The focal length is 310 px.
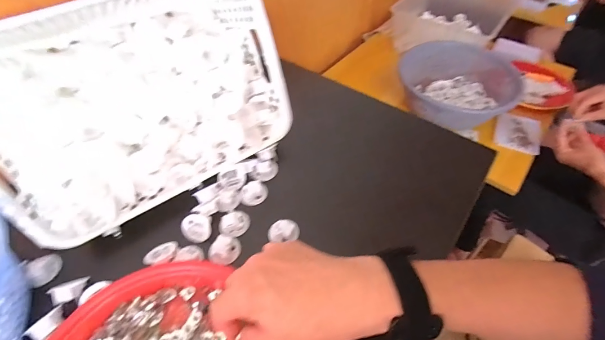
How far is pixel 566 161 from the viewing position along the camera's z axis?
69.4cm

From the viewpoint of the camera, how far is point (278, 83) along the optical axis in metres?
0.400

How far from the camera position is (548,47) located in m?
1.308

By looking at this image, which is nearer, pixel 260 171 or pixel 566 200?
pixel 260 171

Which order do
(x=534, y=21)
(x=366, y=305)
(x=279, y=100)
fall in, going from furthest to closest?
1. (x=534, y=21)
2. (x=279, y=100)
3. (x=366, y=305)

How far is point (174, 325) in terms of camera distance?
304 mm

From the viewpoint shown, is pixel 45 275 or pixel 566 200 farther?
pixel 566 200

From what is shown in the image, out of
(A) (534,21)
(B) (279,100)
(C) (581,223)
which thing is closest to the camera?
(B) (279,100)

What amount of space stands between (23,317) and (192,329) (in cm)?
15.7

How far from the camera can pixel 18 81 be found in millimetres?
327

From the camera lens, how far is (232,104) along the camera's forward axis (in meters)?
0.402

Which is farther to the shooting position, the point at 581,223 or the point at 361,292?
the point at 581,223

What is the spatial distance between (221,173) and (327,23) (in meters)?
0.922

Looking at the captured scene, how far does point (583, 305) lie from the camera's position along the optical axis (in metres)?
0.202

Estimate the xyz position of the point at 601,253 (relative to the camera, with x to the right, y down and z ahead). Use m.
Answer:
(0.705, 0.196, 0.741)

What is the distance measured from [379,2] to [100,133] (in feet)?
3.494

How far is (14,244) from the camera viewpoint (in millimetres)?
322

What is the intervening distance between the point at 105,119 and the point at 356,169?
32.6cm

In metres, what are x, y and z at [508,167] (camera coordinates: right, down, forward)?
(0.517, -0.006, 0.788)

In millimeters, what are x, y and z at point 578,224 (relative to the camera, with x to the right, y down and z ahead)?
(660, 131, 752)

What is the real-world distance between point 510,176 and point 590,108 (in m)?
0.210

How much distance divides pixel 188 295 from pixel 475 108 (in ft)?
2.586

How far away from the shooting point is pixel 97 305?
302 mm
